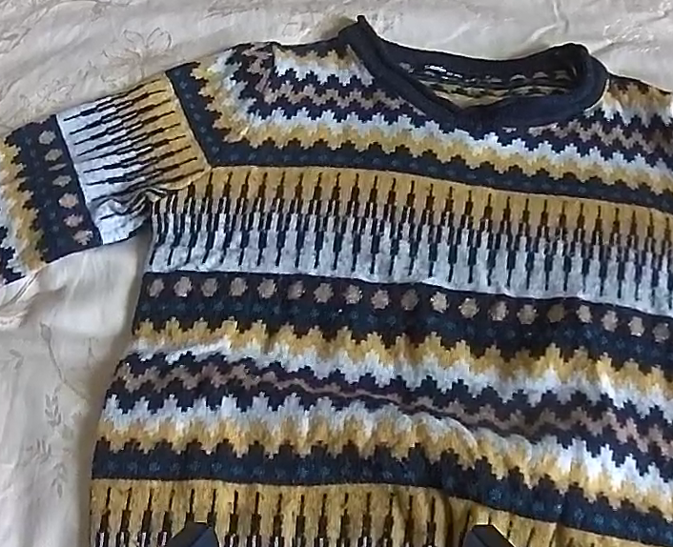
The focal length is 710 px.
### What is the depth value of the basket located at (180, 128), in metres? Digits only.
Basket not visible.

